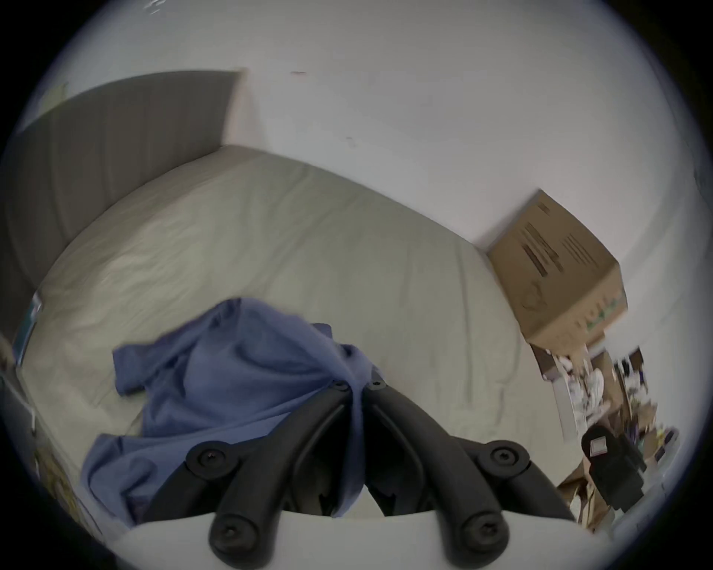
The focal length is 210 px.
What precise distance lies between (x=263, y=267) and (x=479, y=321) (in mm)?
609

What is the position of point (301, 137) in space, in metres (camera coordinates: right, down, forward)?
(-0.243, -0.655, 0.764)

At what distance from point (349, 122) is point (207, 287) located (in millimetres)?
825

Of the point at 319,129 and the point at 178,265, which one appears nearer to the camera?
the point at 178,265

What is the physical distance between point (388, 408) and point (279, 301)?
1.055 feet

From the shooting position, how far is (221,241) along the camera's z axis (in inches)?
14.96

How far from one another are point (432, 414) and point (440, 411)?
0.02 m

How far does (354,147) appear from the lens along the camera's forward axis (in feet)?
2.59

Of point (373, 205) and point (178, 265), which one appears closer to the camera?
point (178, 265)

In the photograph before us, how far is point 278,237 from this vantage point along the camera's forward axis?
0.46m

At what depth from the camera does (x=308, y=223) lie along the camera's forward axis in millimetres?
536

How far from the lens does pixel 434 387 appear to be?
36.7 centimetres

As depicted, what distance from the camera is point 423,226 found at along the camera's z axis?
86.0 centimetres

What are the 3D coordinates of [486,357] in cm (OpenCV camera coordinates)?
(35.2, 19.5, 48.4)

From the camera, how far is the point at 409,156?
78.9cm

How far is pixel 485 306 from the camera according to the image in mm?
656

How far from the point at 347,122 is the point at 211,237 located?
28.39 inches

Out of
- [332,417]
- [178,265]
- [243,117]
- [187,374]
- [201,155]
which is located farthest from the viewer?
[243,117]

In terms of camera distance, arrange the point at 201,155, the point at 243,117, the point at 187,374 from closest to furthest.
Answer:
the point at 187,374 → the point at 201,155 → the point at 243,117

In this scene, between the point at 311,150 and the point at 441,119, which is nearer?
the point at 441,119

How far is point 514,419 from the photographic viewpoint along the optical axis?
38.1 cm

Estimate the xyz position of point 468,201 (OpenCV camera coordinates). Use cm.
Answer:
(55.2, -41.6, 89.5)

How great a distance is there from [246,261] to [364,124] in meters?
0.75
